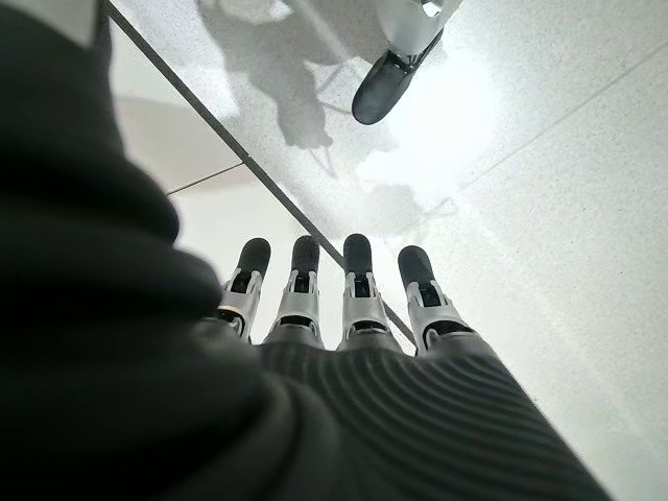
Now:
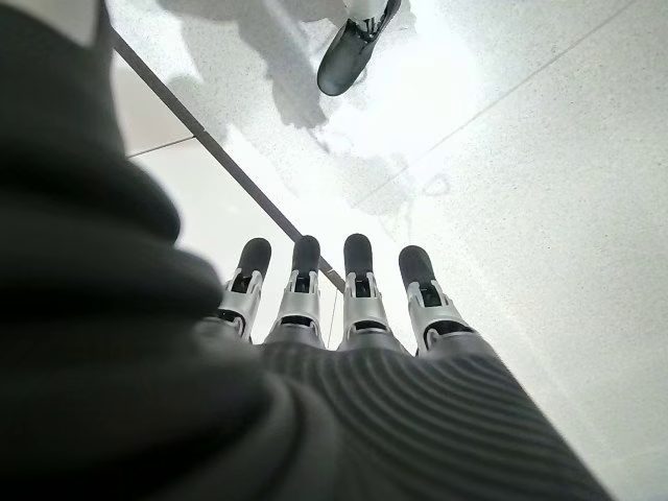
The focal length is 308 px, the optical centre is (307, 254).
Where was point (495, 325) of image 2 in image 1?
[559, 357]
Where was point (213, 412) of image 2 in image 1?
on the gripper
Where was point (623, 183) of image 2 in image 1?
out of view
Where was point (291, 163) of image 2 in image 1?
[336, 187]
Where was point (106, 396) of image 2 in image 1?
on the gripper
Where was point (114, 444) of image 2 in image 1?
on the gripper
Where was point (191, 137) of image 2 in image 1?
[240, 163]
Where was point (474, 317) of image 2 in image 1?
[535, 349]
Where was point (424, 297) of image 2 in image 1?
on the gripper
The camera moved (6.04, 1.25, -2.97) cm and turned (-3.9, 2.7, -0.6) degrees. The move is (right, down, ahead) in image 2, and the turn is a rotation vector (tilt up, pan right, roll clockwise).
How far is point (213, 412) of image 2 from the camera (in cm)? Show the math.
Same point in image 1: it moves with the camera, so can't triangulate
Estimated depth ≈ 5.0 cm
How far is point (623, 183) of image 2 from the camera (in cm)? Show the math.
Same point in image 1: out of view, so can't triangulate
Estimated depth ≈ 54.3 cm
